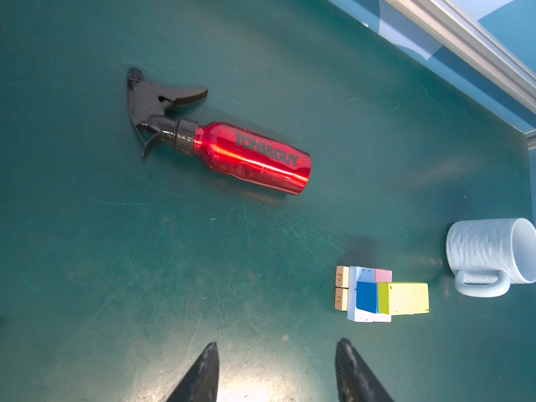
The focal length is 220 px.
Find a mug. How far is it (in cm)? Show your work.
Pixel: (494, 254)
Opposite edges: (492, 219), (496, 296)
Span in the image = √((496 − 492)² + (296 − 219)²) = 77 px
Real span ≈ 10.7 cm
Depth = focal length × real span ÷ span in the image = 220 × 10.7 ÷ 77 = 30.6 cm
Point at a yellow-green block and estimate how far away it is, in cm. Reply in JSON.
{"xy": [401, 297], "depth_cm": 23.4}
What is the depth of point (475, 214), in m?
0.435
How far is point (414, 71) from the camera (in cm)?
40.9
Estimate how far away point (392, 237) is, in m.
0.339
